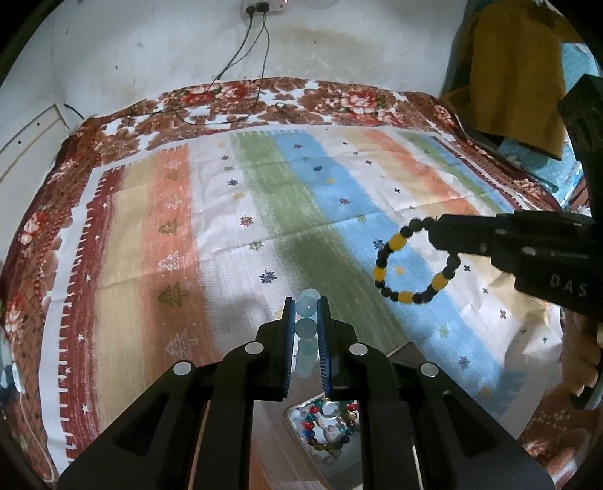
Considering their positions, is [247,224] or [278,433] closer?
[278,433]

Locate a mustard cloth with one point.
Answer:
(516,75)

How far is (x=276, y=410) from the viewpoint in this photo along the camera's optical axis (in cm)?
19.7

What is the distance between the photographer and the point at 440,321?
284 millimetres

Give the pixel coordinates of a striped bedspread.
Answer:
[226, 225]

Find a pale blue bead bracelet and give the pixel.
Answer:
(306,328)

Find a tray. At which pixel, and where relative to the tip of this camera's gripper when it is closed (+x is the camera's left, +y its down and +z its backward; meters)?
(297, 414), offset (0.008, 0.136, -0.064)

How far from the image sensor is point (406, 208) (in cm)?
44.7

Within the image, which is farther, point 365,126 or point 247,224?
point 365,126

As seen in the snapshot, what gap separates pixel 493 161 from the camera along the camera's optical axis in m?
0.784

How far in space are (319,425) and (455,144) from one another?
118.2 centimetres

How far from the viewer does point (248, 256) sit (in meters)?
0.327

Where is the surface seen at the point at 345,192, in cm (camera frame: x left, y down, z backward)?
(-8.1, -11.6, -45.4)

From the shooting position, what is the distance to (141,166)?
1.475 feet

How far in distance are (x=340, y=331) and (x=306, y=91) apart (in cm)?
99.0

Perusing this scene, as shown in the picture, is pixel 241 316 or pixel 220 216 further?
pixel 220 216

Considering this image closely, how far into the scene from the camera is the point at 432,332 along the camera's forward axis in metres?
0.272

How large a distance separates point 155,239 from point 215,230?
0.344 feet

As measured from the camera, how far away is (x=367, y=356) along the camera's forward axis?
73 millimetres

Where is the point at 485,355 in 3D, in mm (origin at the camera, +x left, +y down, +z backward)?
(-273, 161, -243)

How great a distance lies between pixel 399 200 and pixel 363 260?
0.203 meters
